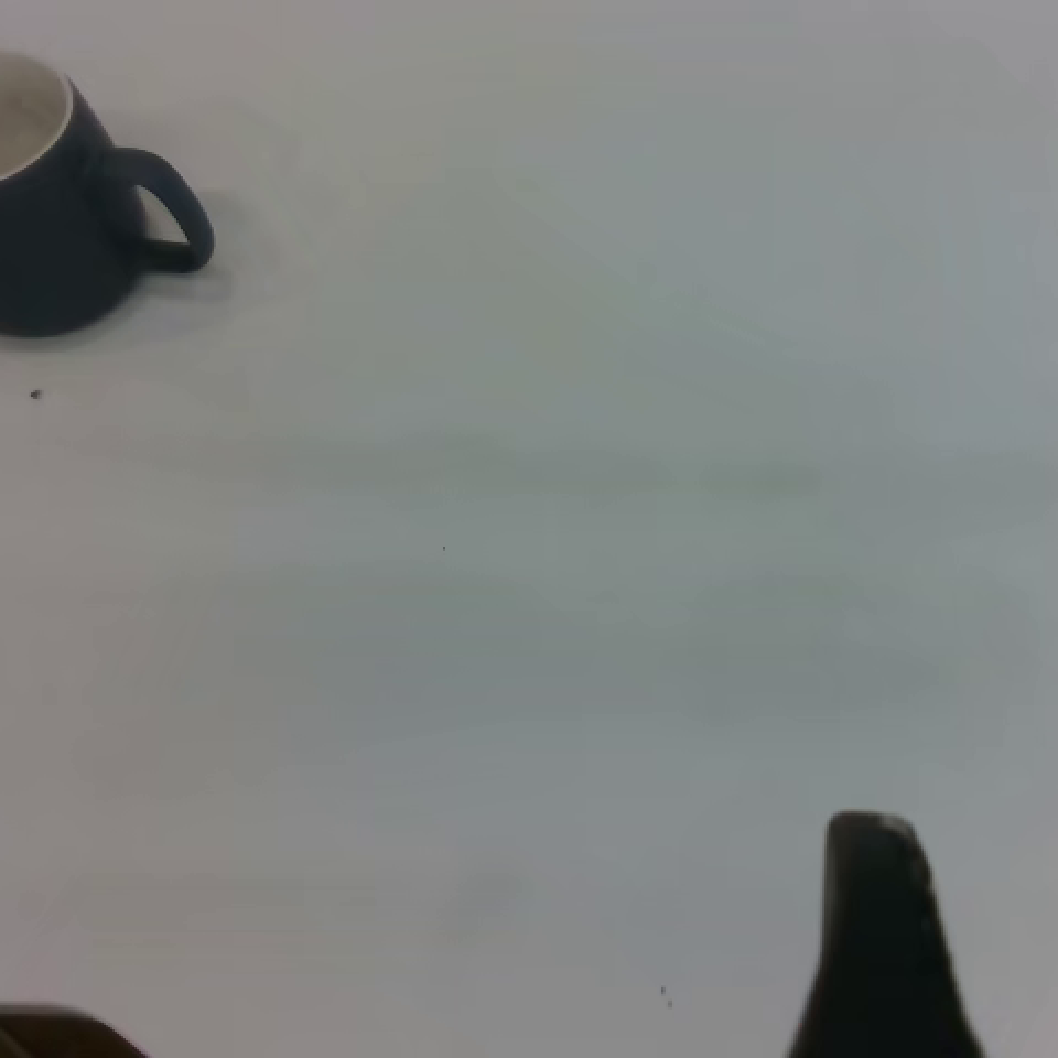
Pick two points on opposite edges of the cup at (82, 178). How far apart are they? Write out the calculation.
Physical size ≈ 9.5 cm
Opposite edges: (82, 98), (82, 325)
Apparent size = 325 - 98 = 227 px
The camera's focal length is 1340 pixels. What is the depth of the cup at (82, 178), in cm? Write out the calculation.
Depth = focal length * physical size / apparent size = 1340 * 9.5 / 227 = 56.1 cm
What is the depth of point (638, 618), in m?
0.506
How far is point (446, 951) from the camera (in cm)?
44.9
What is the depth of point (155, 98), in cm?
62.6
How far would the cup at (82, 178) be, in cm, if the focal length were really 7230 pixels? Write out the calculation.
Depth = focal length * physical size / apparent size = 7230 * 9.5 / 227 = 302.6 cm
